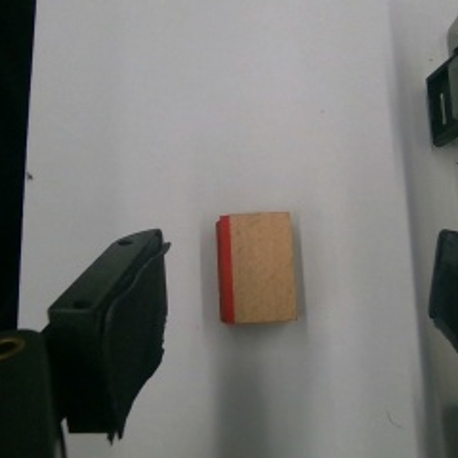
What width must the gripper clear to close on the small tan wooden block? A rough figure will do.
roughly 25 millimeters
